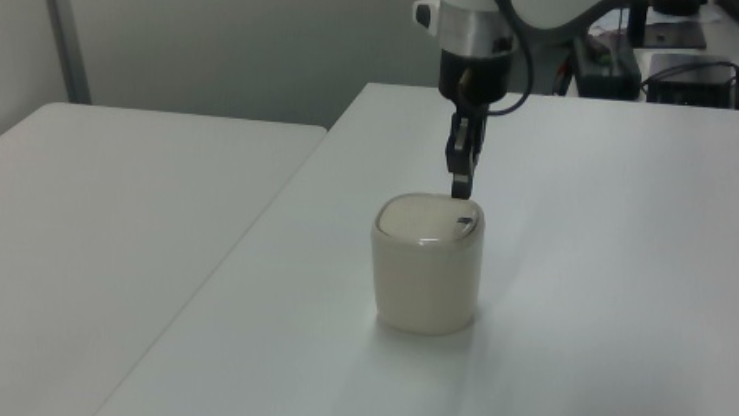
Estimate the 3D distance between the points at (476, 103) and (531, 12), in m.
0.180
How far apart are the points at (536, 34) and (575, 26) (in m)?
0.035
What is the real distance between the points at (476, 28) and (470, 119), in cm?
10.0
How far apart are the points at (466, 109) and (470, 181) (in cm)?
10.5
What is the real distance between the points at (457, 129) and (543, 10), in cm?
21.2
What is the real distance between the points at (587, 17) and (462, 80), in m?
0.189
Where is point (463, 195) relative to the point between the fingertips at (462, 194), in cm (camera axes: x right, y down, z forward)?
0.0, 0.4, -1.5
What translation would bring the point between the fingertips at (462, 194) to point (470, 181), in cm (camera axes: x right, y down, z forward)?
0.6, -1.1, -2.2
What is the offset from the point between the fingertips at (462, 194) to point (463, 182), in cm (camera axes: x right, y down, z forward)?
-0.2, -0.9, -2.6
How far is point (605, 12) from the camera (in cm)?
87.0
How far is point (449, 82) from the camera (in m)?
1.054
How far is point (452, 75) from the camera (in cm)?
104.6
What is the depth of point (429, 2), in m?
1.052
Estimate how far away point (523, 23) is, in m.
0.892
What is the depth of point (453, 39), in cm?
101.6
